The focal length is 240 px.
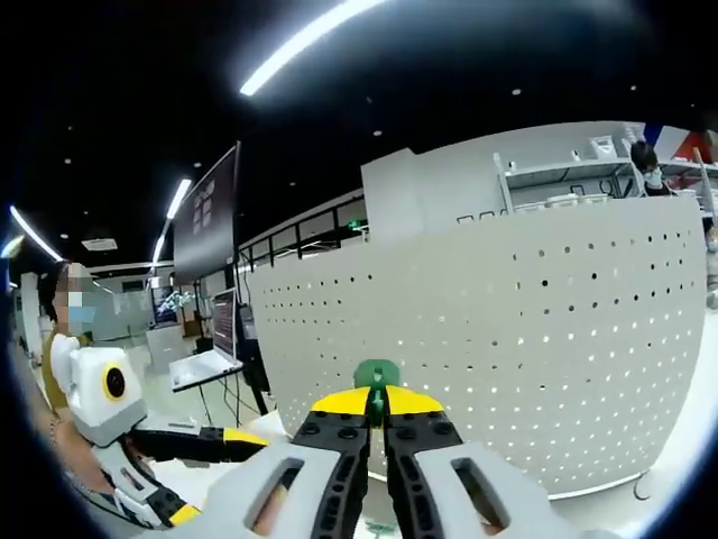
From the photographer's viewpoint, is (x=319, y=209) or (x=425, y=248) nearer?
(x=425, y=248)

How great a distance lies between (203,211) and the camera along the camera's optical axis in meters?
0.62

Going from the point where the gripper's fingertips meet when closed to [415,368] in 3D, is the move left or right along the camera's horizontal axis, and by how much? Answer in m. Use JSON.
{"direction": "right", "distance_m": 0.036}

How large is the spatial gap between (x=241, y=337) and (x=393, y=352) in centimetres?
67.9

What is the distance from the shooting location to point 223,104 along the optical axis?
4.631 ft

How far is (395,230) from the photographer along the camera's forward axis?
9.104 feet

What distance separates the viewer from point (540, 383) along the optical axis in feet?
0.56

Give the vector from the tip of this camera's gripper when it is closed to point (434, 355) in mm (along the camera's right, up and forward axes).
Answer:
(53, -27, 104)

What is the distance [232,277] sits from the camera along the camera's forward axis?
788 millimetres

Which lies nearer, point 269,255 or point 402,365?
point 402,365

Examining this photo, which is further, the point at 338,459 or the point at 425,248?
the point at 425,248

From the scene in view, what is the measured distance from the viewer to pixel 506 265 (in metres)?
0.19

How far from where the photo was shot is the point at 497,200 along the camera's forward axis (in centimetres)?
228.3

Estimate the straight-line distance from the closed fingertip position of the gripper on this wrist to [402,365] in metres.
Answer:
0.14

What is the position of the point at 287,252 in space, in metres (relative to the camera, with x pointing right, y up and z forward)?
(-1.739, 0.488, 4.627)

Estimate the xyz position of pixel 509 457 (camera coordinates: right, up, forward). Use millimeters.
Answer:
(161, -213, 181)

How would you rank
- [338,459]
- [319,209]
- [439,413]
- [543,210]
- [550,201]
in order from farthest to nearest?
[319,209] → [550,201] → [543,210] → [439,413] → [338,459]

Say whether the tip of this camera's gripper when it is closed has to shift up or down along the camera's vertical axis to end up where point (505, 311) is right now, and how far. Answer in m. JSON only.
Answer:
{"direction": "up", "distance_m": 0.023}

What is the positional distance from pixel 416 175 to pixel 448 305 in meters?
2.83

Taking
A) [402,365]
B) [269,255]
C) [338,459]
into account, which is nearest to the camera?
[338,459]

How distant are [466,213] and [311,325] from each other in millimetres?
2571

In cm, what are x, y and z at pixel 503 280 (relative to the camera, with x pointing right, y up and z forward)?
(11.7, -0.4, 19.0)

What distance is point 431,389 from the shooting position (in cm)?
23.5

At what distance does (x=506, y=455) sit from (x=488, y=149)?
114.95 inches

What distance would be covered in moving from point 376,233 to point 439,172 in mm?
1094

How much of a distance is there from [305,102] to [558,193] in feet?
8.88

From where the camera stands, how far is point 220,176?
56.9 cm
